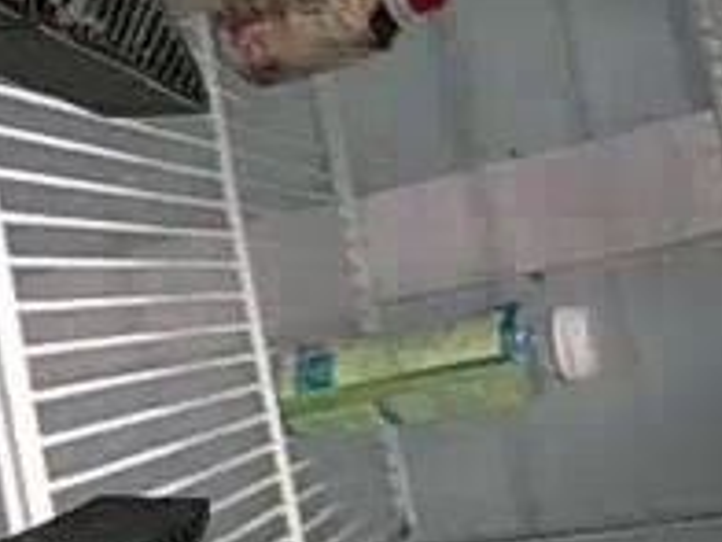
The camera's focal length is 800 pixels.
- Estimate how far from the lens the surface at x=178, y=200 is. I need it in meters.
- about 0.679 m
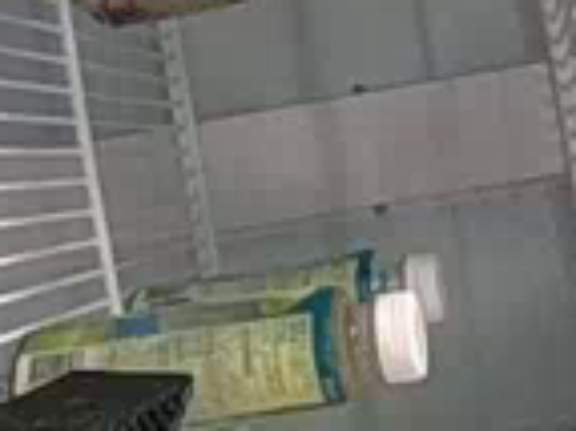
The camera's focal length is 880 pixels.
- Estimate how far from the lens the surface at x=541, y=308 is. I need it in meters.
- about 0.640 m
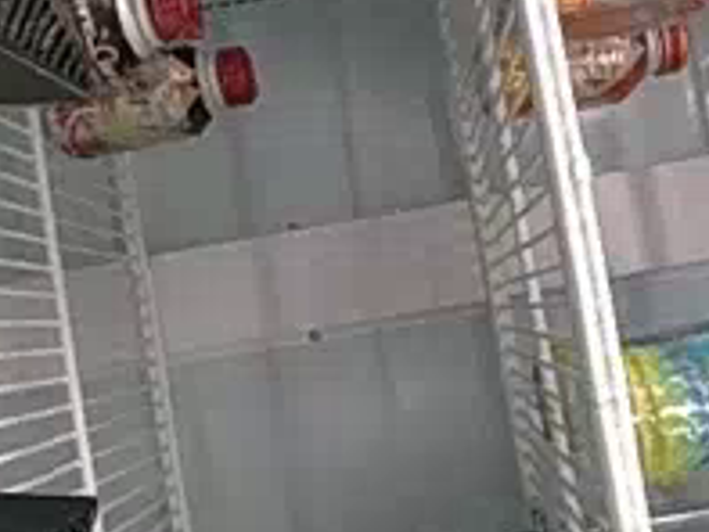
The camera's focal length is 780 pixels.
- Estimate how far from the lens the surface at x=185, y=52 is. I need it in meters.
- about 0.495 m
